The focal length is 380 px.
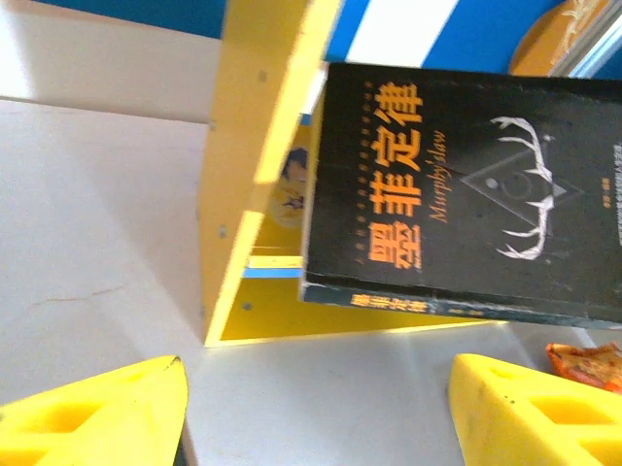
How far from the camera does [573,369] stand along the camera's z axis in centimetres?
45.7

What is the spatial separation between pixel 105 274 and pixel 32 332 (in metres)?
0.078

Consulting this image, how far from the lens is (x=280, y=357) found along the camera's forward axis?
1.276ft

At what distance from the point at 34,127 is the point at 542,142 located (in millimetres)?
542

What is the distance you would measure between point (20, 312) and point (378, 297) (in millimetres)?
329

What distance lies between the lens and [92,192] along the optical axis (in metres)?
0.436

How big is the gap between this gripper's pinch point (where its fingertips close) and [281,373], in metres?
0.306

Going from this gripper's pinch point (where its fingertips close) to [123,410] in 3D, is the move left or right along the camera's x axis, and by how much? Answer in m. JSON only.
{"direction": "left", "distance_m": 0.035}

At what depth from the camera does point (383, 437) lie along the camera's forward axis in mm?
372

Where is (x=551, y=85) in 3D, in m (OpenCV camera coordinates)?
(0.148, -0.090, 0.233)

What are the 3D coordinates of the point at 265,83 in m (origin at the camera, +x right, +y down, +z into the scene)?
(-0.023, -0.074, 0.190)

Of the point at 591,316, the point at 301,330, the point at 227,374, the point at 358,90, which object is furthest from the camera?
the point at 301,330

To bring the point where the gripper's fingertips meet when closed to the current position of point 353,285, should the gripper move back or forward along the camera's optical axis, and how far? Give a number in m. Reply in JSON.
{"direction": "forward", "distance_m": 0.095}

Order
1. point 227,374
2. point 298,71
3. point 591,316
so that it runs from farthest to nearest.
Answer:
point 227,374 > point 591,316 > point 298,71

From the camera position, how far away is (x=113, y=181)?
45.6 cm

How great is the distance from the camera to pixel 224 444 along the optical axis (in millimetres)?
325

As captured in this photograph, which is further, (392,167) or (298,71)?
(392,167)

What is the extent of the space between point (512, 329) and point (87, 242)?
1.757 feet

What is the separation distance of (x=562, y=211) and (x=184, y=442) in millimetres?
316

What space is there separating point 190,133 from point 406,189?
42.4cm

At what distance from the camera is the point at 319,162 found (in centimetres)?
21.3

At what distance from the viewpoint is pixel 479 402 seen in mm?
78

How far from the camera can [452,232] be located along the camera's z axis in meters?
0.205

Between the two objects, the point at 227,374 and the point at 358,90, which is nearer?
the point at 358,90

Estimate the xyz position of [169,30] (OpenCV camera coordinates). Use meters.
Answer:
(-0.176, -0.250, 0.469)

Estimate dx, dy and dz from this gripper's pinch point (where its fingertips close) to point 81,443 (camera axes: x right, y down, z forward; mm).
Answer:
(-36, -3, -36)

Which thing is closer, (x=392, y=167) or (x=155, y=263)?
(x=392, y=167)
